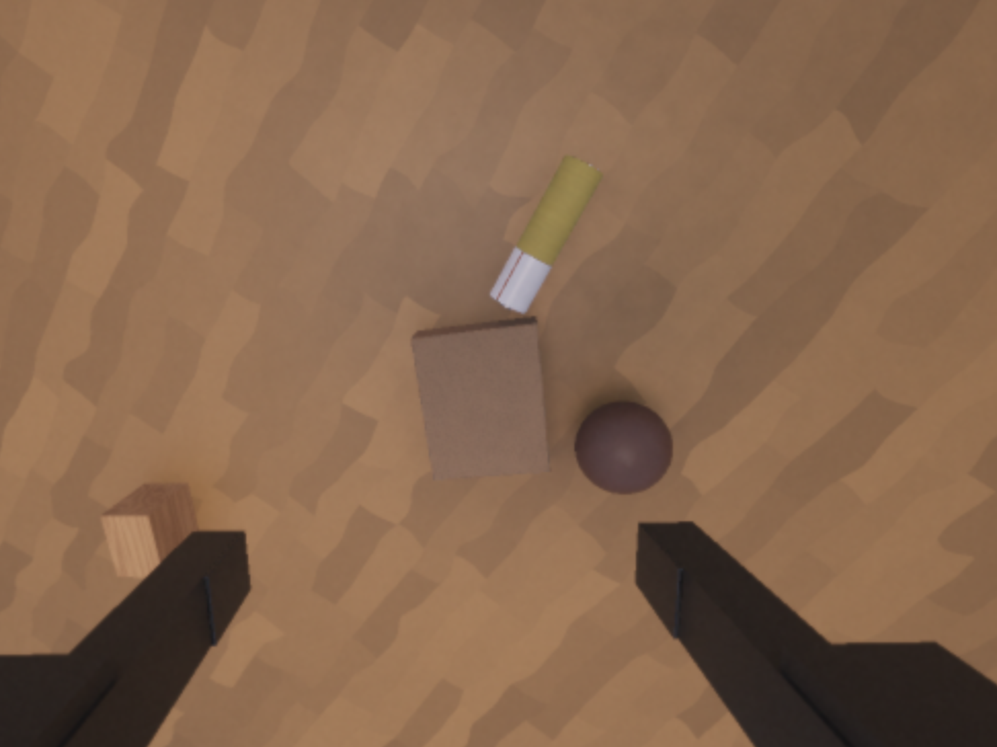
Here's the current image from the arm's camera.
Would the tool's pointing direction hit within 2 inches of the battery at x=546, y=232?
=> no
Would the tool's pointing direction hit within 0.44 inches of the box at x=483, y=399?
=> no
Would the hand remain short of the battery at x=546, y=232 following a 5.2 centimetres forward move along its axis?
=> yes
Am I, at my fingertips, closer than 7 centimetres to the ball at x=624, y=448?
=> no
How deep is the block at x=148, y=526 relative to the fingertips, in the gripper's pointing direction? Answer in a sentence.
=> Depth-wise, along the approach, the block at x=148, y=526 lies in front of the fingers by 5.7 inches.
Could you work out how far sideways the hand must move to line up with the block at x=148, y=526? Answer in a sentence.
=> The horizontal offset in the image from the tool tip to the block at x=148, y=526 is 5.9 inches to the left.
